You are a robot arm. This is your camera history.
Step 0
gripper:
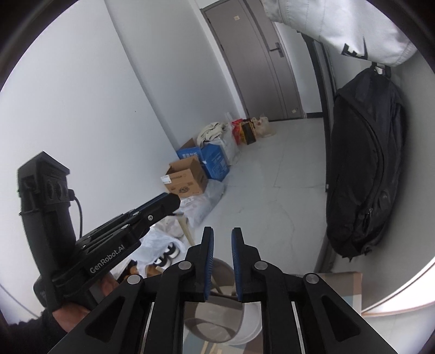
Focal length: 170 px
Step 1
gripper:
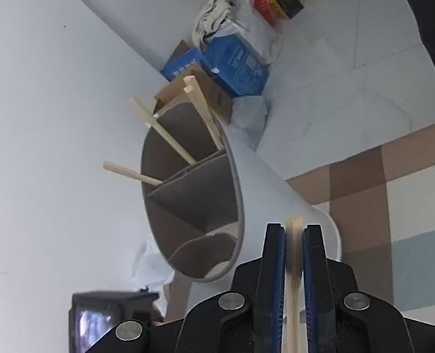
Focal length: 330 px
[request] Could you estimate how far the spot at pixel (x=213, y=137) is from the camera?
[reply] Around 22 cm.
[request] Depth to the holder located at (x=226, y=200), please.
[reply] Around 27 cm.
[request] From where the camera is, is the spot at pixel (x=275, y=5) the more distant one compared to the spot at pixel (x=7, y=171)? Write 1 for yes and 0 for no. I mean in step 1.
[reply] 1
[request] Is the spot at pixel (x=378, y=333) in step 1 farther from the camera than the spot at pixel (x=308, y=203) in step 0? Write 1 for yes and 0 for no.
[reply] 0
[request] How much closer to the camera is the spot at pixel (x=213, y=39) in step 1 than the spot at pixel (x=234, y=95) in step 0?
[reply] 71 cm.
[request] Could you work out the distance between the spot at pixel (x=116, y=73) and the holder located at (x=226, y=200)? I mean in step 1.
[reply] Around 119 cm.
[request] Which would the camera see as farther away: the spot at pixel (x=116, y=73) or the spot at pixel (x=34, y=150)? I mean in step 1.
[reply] The spot at pixel (x=116, y=73).
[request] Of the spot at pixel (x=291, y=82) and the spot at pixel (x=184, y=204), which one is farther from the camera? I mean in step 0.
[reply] The spot at pixel (x=291, y=82).
